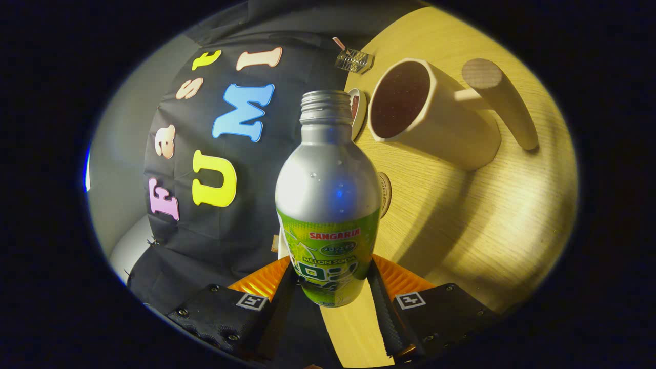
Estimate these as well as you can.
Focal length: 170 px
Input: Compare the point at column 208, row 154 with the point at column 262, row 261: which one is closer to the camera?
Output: the point at column 208, row 154
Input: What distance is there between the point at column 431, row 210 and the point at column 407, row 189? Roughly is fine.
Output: roughly 61 mm
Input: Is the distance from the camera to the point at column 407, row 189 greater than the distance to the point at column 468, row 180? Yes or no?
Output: yes
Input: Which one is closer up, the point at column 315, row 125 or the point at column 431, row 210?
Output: the point at column 315, row 125
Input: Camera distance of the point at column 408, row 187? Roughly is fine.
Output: roughly 239 mm
